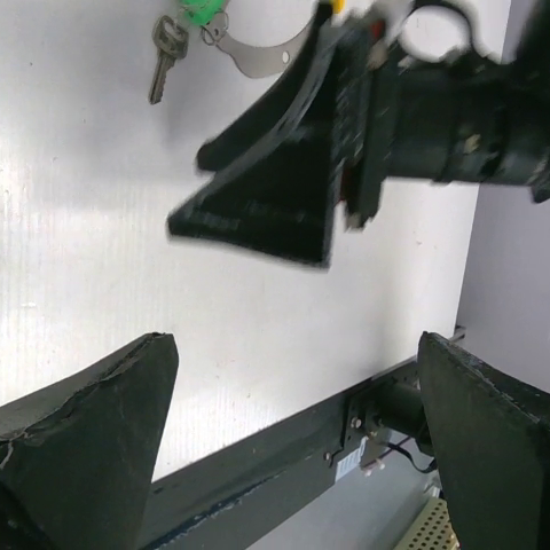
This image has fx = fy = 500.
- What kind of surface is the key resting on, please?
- A pale, whitish tabletop.
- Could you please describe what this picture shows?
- Two dark gripper fingers are in the foreground over a pale tabletop, with another black robotic gripper reaching in from the right and a key near a curved metal piece and a green object at the top.
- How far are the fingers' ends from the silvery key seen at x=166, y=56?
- 241 mm.
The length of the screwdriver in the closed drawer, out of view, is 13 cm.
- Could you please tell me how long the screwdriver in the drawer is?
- 13 cm.
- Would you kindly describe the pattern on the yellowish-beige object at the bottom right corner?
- It is covered with a pattern of small dark holes or dots.
